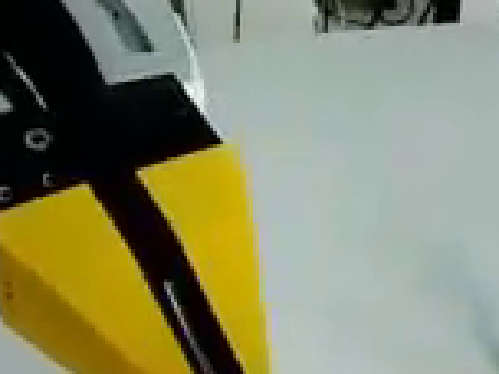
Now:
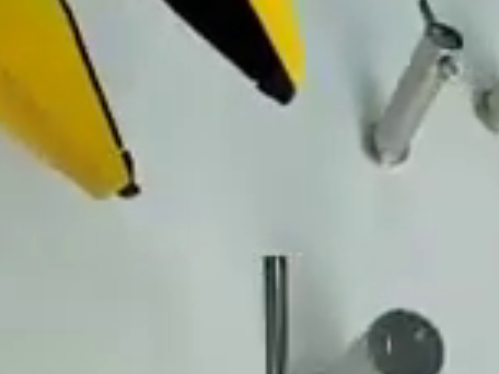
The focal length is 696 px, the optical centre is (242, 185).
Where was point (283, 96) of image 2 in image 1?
moved
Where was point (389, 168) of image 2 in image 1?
out of view
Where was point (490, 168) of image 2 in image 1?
out of view
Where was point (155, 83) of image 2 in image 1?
out of view
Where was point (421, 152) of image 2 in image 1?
out of view
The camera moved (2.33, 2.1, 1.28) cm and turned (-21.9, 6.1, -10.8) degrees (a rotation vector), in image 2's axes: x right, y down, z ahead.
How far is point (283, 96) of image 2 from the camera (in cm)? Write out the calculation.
Same point in image 1: it moved, so can't triangulate
Depth by eye ≈ 13.5 cm
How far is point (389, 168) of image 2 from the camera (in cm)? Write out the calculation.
Same point in image 1: out of view, so can't triangulate
Depth by eye ≈ 25.9 cm
